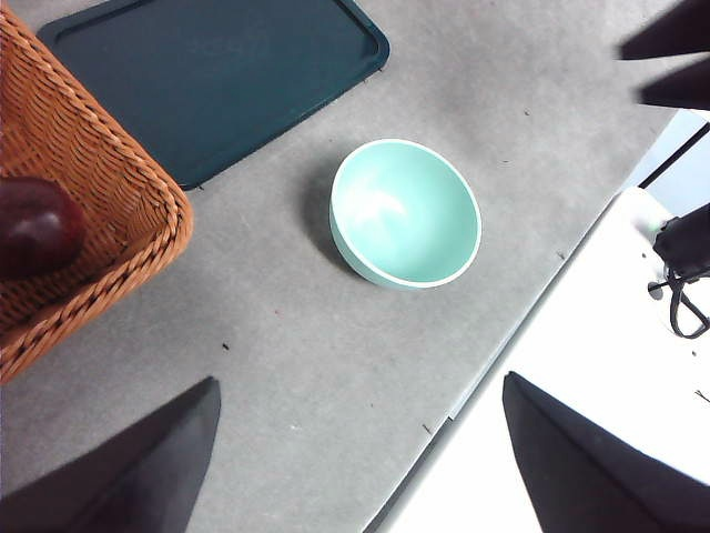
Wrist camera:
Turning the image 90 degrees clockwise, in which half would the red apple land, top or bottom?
top

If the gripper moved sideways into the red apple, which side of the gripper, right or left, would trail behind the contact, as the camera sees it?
right

